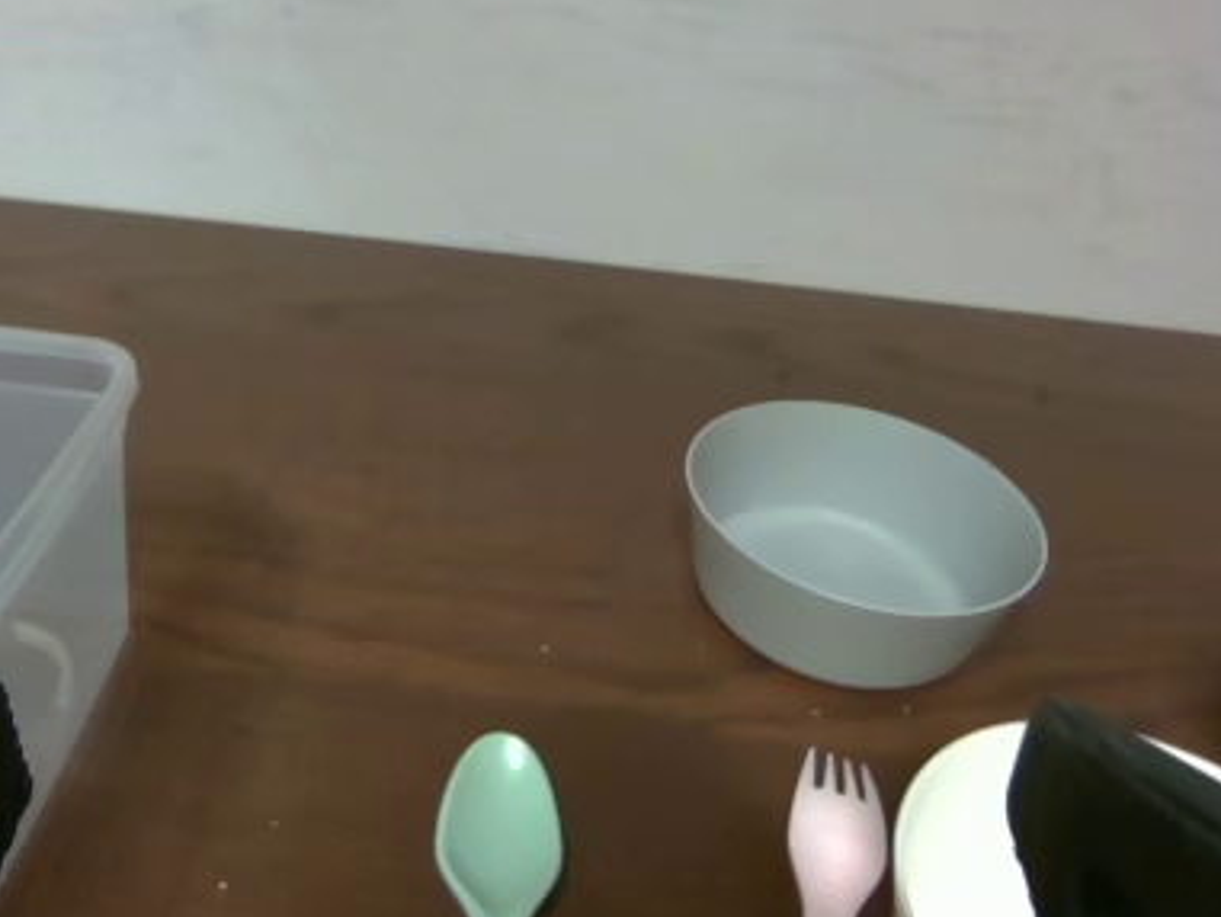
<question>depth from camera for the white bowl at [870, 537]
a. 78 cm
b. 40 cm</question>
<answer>b. 40 cm</answer>
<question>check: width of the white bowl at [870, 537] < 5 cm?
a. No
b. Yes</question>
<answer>a. No</answer>
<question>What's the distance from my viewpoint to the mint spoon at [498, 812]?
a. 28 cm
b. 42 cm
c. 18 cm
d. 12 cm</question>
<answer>a. 28 cm</answer>
